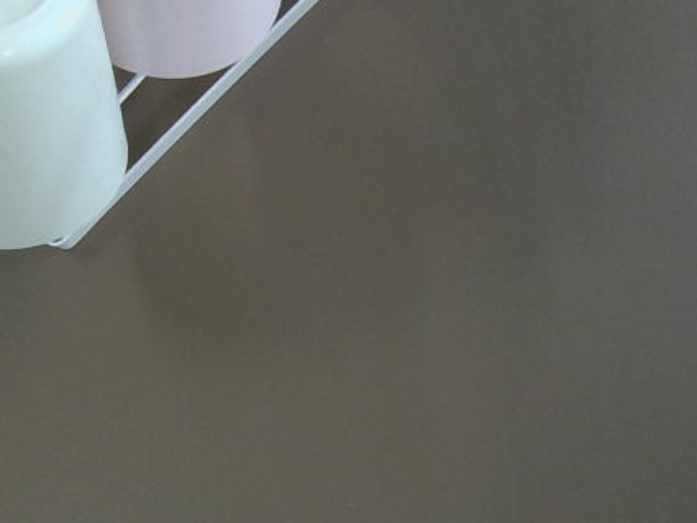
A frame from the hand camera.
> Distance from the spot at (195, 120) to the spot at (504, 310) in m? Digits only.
0.163
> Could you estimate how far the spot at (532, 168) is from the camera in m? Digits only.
0.351
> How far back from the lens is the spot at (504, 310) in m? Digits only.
0.344
